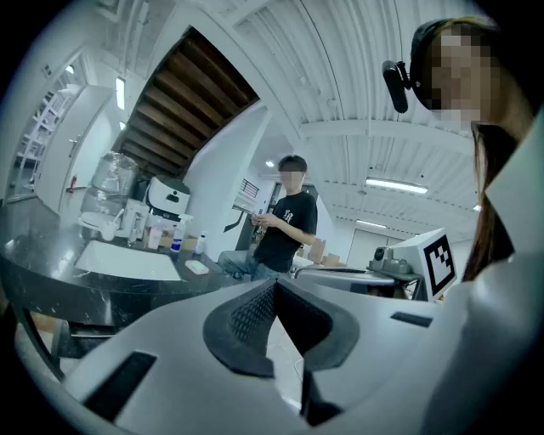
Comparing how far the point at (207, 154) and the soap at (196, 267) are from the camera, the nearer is the soap at (196, 267).
